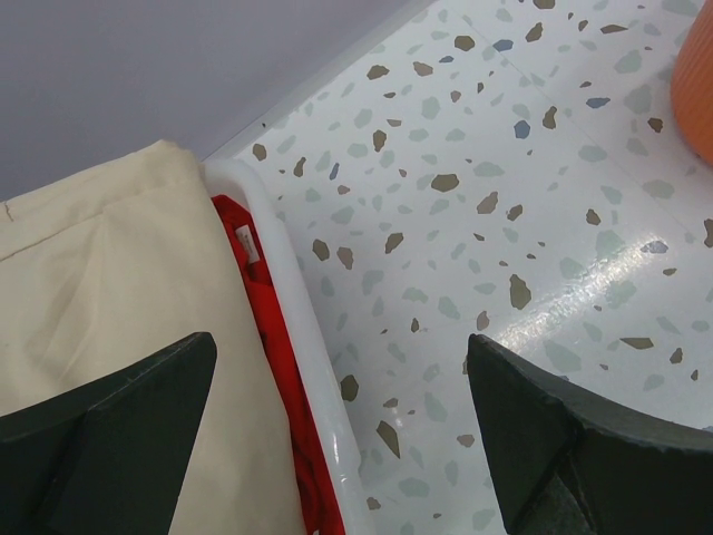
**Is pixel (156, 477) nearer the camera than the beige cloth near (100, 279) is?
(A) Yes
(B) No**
A

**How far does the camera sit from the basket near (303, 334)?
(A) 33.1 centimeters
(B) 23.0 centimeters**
B

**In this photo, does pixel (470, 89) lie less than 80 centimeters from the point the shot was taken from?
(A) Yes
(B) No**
A

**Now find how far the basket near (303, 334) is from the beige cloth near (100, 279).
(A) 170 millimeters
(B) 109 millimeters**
B

